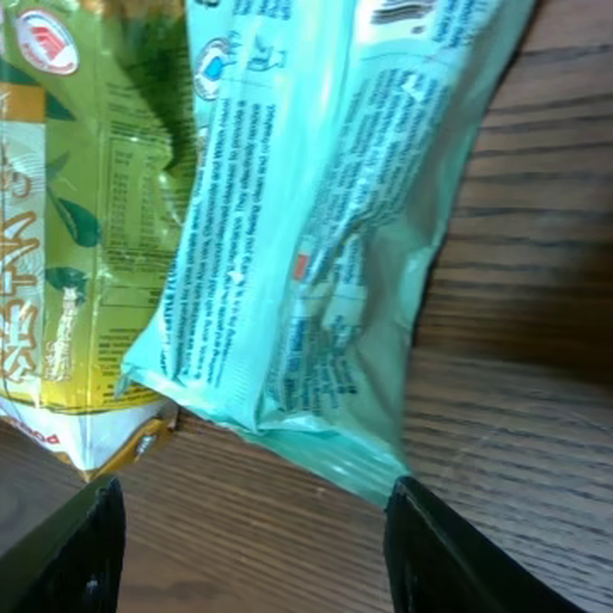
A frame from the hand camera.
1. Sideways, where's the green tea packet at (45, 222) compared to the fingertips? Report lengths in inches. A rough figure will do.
left by 2 in
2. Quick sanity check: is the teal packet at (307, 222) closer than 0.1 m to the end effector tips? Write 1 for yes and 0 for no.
1
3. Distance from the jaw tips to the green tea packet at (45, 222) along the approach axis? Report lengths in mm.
65 mm
